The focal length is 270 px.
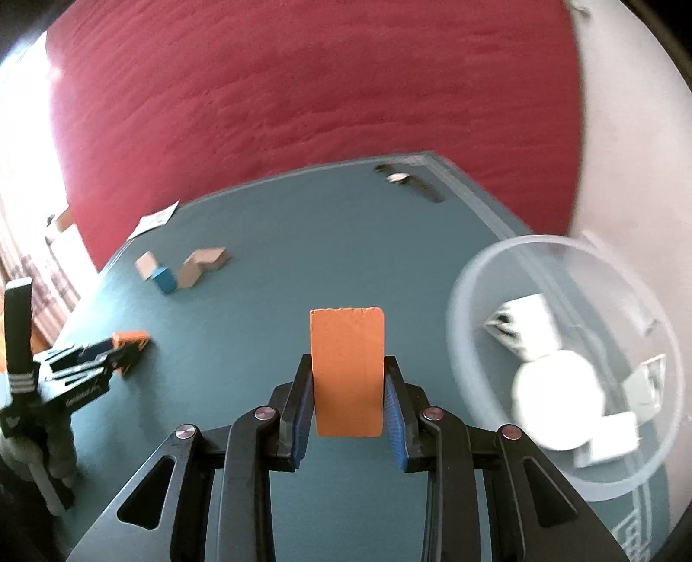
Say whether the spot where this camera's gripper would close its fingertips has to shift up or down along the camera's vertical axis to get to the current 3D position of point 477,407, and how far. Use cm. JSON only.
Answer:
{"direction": "down", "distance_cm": 1.8}

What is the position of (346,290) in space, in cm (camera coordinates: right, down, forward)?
(-0.1, -0.3, 23.3)

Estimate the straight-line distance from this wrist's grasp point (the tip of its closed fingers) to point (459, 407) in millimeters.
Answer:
75

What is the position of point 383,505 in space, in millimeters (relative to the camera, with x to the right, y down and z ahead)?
(19, 111, 107)

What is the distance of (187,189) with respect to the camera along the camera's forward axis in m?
0.560

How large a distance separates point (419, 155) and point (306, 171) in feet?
0.796

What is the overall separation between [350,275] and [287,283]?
2.41 inches

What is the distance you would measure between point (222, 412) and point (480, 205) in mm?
368

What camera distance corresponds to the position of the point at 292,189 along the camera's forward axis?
0.451 m

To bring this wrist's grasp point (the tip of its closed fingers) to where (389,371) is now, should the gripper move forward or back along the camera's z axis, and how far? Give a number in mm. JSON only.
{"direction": "back", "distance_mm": 26}

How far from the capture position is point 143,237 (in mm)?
472

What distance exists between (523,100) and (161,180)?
934 mm

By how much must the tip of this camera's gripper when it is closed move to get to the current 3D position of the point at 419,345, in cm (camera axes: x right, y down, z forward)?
(5.0, 0.0, 5.0)

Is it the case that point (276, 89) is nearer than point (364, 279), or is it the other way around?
point (364, 279)

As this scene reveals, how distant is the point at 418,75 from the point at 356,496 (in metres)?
0.656

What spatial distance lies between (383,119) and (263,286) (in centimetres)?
45.6

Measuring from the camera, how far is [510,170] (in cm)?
53.3

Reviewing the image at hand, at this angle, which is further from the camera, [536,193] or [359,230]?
[536,193]

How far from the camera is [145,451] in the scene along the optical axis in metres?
0.136

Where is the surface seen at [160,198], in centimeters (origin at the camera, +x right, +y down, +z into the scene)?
(-50.4, -25.6, 56.4)

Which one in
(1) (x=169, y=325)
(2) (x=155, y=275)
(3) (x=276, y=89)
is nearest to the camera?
(1) (x=169, y=325)

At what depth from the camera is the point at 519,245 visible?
0.193 meters

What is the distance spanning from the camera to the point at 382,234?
291mm

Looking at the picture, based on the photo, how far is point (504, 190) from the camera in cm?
56.9

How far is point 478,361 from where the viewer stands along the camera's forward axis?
15.8 centimetres

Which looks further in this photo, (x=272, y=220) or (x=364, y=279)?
(x=272, y=220)

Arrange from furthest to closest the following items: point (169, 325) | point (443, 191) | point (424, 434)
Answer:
point (443, 191) → point (169, 325) → point (424, 434)
